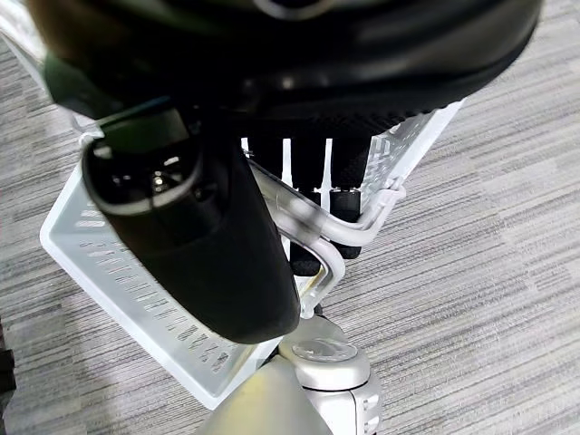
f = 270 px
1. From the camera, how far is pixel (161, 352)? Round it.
27 cm.
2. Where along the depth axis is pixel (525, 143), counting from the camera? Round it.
The camera is 63 cm from pixel (525, 143).
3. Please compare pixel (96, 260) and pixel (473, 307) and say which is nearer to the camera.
The nearer one is pixel (96, 260).
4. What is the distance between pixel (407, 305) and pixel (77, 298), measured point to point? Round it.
My estimate is 71 cm.
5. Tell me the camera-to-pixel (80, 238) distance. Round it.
Roughly 30 cm from the viewpoint.
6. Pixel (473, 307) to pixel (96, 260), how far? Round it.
It comes to 66 cm.
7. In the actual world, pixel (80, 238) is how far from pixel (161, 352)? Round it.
Roughly 16 cm in a straight line.
